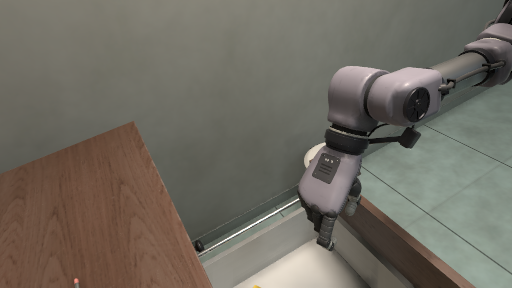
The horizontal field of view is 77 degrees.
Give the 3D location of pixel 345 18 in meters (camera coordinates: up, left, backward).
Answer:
(0.538, -0.384, -1.384)

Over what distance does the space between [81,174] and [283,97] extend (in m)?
0.877

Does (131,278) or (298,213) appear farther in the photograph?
(298,213)

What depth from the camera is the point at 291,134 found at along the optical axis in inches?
61.21

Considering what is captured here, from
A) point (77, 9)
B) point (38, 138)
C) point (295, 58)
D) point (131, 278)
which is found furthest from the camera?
point (295, 58)

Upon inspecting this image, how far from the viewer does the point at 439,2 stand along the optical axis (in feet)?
5.311

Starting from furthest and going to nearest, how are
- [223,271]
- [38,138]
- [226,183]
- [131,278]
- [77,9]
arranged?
[226,183] → [38,138] → [77,9] → [223,271] → [131,278]

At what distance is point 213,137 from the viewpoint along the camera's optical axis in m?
1.345

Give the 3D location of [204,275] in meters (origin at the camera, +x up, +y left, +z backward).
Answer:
(-0.215, 0.084, -0.528)

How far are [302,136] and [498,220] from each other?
95.2cm

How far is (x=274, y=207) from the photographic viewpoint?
1736mm

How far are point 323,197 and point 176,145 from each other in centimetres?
91.4

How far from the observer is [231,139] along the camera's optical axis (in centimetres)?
139.5

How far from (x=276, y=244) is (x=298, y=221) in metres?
0.075

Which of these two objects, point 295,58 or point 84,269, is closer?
point 84,269

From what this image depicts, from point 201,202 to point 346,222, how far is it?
0.902 meters

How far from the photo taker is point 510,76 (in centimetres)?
48.7

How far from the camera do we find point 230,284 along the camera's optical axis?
0.750 m

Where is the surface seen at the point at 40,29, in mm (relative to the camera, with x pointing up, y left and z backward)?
(318, 598, -896)

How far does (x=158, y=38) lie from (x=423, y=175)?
1.488 meters

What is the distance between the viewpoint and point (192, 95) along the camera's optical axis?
1210 millimetres

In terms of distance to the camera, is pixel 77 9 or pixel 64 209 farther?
pixel 77 9

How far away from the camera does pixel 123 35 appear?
39.48 inches
